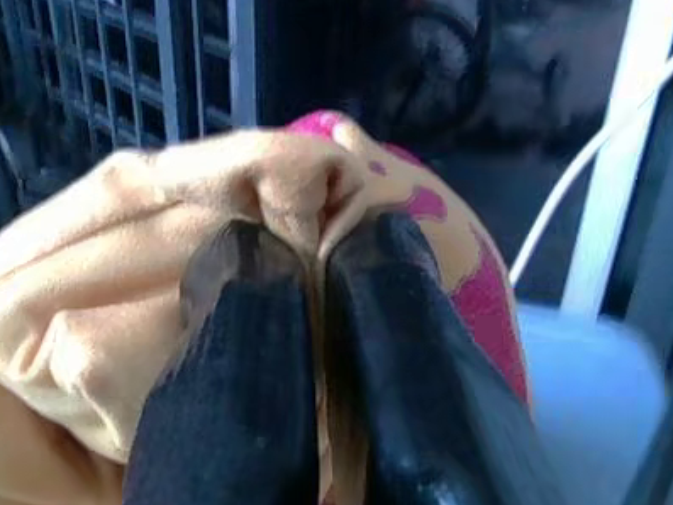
Tell me how far into the scene pixel (231, 11) sits, measured from the camera.
Answer:
Approximately 101.7 cm
Has pixel (261, 87) got more than 61 cm of space between it and the camera?
Answer:
Yes
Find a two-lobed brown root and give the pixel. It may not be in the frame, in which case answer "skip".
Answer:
skip
Is it the yellow garment @ (139, 256) or pixel (126, 34) that's farther from the camera? It may not be in the frame, in which case answer "skip".
Answer:
Pixel (126, 34)
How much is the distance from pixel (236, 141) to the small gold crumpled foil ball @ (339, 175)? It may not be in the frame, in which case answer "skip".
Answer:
skip
